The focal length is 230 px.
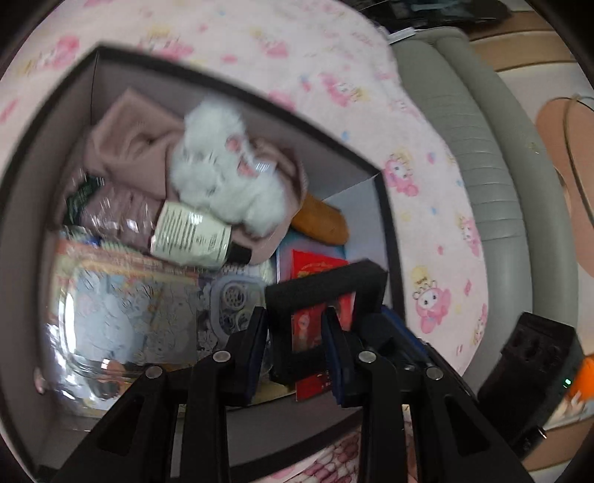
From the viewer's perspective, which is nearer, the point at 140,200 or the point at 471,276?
the point at 140,200

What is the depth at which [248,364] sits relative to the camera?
0.077 meters

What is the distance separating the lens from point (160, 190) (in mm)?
123

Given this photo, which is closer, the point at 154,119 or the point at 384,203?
the point at 154,119

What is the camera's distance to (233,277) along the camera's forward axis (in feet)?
0.536

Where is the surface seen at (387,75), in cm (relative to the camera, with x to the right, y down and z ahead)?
(26.7, -50.4, 46.6)

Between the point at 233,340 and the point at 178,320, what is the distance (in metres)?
0.058

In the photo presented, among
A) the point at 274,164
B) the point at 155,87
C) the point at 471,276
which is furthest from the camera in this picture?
the point at 471,276

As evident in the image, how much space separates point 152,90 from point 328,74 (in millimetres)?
342

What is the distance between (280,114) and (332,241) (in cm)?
14.2

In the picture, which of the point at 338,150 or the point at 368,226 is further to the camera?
the point at 368,226

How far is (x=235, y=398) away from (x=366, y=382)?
0.152ft

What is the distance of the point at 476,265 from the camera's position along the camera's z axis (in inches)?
13.80

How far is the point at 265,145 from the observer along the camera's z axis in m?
0.178

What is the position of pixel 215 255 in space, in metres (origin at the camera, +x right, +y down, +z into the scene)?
(-0.049, 0.001, 0.138)

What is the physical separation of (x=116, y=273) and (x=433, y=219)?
1.416ft

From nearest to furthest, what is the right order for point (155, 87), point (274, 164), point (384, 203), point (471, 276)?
point (155, 87) → point (274, 164) → point (384, 203) → point (471, 276)

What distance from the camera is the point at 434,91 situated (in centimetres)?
57.3

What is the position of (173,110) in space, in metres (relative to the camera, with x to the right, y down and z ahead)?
(-0.087, -0.103, 0.125)

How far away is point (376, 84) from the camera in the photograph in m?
0.380

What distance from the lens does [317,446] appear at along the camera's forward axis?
0.344ft

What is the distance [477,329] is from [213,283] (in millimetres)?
472

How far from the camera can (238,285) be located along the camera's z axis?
16.5 centimetres
